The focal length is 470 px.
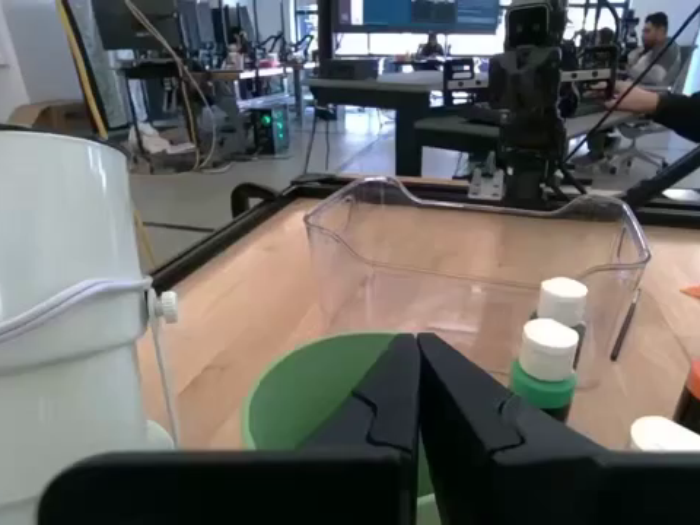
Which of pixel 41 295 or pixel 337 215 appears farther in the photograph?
pixel 337 215

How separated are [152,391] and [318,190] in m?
0.50

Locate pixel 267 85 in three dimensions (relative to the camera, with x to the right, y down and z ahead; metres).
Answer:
(-0.800, -1.732, 4.658)

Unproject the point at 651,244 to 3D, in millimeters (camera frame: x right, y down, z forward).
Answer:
(392, -24, 595)

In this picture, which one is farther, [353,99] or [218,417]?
[353,99]

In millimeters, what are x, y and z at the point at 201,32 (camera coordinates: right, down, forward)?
(-1291, -2011, 4182)

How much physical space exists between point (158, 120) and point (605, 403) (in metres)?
4.61

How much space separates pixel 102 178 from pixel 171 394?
120 mm

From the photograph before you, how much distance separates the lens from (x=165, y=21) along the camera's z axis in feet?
12.14

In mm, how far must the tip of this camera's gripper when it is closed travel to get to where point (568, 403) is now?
164

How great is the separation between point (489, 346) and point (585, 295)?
0.460 ft

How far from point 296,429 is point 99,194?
0.13 meters

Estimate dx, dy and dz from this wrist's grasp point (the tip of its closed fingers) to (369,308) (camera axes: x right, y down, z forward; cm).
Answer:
(0.4, 2.1, 31.3)

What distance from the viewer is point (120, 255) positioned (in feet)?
0.73

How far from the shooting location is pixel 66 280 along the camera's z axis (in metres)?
0.20

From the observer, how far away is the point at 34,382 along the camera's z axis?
0.630 feet

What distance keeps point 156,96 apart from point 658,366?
459.5 cm

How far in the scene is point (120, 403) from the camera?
0.22 meters

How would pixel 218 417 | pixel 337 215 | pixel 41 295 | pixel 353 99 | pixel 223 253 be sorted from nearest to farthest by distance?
pixel 41 295
pixel 218 417
pixel 337 215
pixel 223 253
pixel 353 99

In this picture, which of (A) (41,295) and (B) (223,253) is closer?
(A) (41,295)

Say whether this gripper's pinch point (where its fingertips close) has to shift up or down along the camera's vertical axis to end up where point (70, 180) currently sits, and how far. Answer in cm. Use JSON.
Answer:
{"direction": "up", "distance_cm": 5.5}

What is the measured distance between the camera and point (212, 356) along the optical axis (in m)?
0.40

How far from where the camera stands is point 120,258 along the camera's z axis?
221 mm

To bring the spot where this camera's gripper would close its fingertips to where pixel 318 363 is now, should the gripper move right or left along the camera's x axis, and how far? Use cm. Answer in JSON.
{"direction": "left", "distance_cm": 2.7}

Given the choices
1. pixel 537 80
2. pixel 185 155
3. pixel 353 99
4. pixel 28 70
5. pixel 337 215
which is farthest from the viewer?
pixel 28 70

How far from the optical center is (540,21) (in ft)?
1.65

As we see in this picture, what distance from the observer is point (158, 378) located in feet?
1.21
